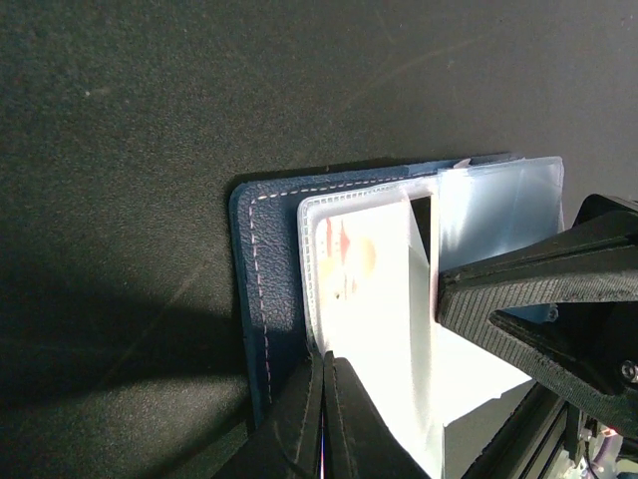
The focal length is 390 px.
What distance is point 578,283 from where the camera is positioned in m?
0.113

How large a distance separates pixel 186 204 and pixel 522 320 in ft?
0.396

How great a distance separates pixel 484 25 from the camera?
15.1cm

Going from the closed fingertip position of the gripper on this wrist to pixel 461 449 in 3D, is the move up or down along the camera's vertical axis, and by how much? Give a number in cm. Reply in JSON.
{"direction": "down", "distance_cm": 6.3}

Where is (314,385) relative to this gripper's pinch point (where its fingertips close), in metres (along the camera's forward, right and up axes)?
(-0.019, -0.002, 0.005)

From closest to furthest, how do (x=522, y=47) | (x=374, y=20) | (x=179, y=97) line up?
(x=179, y=97), (x=374, y=20), (x=522, y=47)

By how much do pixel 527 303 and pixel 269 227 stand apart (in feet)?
0.279

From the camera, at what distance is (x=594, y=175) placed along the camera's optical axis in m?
0.309

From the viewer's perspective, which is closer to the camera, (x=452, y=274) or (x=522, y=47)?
(x=452, y=274)

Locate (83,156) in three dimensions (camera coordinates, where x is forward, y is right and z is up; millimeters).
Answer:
(61, -37, 14)

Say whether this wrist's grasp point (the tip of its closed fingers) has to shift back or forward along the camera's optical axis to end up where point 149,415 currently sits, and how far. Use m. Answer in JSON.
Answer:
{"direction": "back", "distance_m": 0.023}

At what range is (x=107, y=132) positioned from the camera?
63 mm

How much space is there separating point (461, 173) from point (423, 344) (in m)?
0.057

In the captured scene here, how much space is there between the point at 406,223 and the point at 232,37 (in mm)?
64

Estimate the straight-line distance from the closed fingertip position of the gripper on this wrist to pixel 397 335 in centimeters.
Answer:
2.9

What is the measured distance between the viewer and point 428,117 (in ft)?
0.424

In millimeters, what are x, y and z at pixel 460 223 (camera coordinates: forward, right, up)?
(132, 47, 7)

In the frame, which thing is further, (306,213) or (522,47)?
(522,47)

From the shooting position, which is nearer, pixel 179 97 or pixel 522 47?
pixel 179 97

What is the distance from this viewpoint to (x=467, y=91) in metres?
0.146

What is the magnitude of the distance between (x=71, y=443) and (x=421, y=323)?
0.308 feet

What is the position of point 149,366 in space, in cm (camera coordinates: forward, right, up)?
(7.2, -3.2, -2.3)

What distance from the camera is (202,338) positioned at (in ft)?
0.260

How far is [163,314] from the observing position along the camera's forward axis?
2.87 inches

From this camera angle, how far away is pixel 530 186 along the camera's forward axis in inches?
6.13

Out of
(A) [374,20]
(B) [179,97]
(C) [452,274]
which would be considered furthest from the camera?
(C) [452,274]
